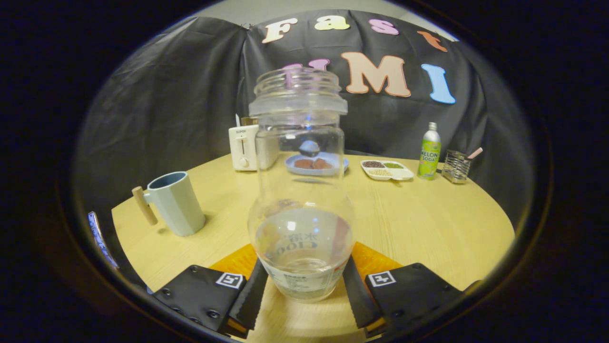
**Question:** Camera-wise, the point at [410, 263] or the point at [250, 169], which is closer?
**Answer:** point at [410, 263]

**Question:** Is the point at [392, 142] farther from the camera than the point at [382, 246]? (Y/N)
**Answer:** Y.

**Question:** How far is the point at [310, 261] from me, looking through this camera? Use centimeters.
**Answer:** 7.2

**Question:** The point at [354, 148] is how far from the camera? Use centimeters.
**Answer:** 82.4

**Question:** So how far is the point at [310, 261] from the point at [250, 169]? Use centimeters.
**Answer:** 46.3

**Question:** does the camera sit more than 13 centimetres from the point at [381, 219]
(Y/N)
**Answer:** Y.

